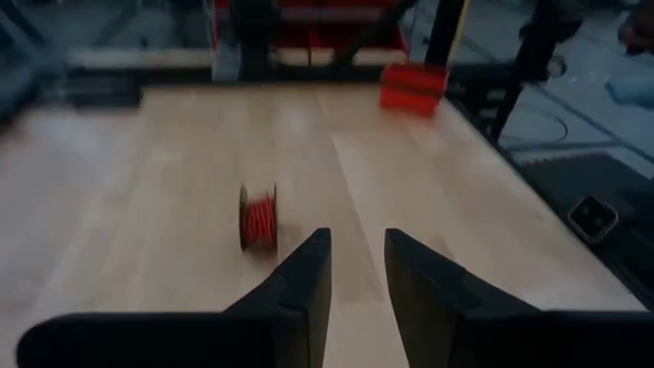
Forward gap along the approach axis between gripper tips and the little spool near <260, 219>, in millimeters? Around 195 mm.
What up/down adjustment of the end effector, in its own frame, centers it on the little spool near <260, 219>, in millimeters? 84 mm down.
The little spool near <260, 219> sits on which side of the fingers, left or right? Left.
